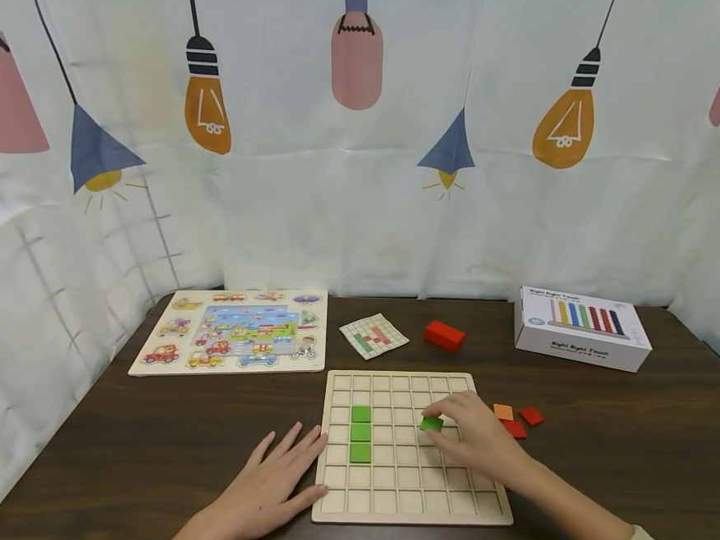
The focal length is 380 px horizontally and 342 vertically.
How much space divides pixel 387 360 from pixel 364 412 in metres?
0.113

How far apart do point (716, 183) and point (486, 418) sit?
601mm

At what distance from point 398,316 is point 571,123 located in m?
0.446

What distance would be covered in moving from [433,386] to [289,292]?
1.159 ft

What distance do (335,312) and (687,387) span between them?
58.5 cm

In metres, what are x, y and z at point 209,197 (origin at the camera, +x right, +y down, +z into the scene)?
(-0.269, -0.144, 0.684)

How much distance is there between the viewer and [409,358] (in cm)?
63.2

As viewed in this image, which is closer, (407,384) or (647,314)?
(407,384)

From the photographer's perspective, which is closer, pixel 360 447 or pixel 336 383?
pixel 360 447

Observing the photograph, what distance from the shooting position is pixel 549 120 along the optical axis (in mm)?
553

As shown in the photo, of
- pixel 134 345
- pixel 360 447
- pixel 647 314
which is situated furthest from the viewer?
pixel 647 314

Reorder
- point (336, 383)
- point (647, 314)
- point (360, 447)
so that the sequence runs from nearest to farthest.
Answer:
point (360, 447) < point (336, 383) < point (647, 314)

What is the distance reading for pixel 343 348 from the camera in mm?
641

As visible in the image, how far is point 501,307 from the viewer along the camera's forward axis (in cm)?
76.2

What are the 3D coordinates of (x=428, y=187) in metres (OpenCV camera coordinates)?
(0.116, -0.153, 0.640)

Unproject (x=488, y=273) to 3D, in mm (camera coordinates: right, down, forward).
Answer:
(261, 7, 768)

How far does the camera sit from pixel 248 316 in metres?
0.699

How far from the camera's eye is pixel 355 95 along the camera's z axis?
22.03 inches

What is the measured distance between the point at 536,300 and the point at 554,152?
0.278 m

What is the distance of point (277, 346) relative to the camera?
2.083 ft

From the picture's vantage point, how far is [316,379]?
0.585 metres

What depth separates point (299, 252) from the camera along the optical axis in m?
0.725

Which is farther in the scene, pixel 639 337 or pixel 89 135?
pixel 639 337
